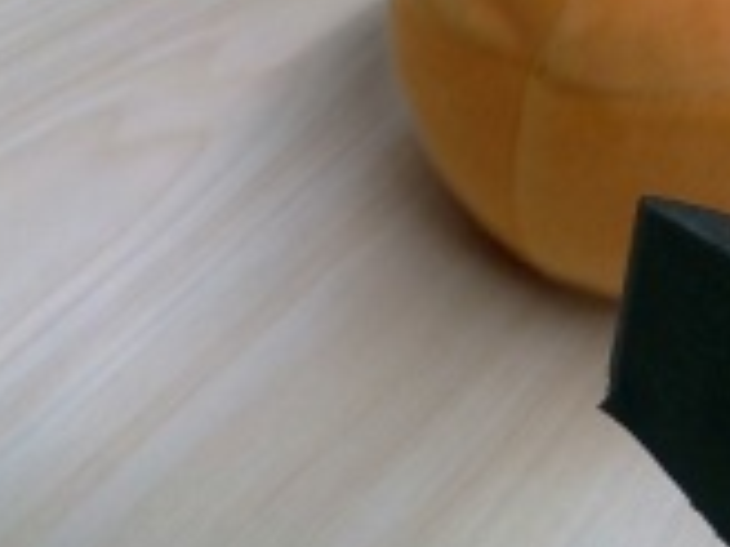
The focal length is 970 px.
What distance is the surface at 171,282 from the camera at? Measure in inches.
~8.1 inches
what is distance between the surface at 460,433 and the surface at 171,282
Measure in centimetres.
~6.6 centimetres
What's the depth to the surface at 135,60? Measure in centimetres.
~24.7 centimetres
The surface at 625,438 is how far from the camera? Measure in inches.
~8.2 inches
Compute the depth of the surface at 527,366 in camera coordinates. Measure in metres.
~0.213 metres
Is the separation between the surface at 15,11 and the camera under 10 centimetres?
Nope
